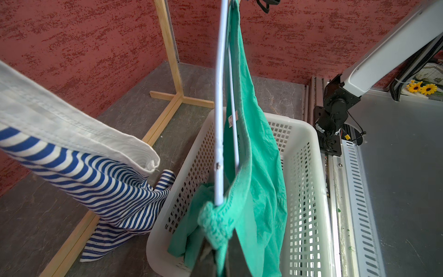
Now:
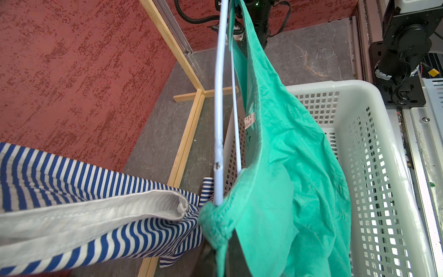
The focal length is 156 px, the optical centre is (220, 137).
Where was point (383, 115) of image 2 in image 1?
[317, 150]
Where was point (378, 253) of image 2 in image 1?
[300, 254]
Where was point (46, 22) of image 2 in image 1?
out of view
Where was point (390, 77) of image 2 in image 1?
[324, 131]
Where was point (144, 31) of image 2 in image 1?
[140, 23]
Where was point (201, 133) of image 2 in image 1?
[169, 131]
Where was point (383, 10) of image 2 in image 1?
[324, 88]
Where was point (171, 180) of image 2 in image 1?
hidden
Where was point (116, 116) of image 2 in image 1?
[78, 86]
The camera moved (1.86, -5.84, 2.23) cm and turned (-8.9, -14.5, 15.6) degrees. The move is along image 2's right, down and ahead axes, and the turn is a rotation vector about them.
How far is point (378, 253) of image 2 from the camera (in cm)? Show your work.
In image 1: (300, 254)
Lens distortion: small, but non-square pixels can throw off triangulation
Estimated depth ~ 21.7 cm
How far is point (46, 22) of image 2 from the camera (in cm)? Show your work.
In image 1: out of view, so can't triangulate
Estimated depth ~ 39.6 cm
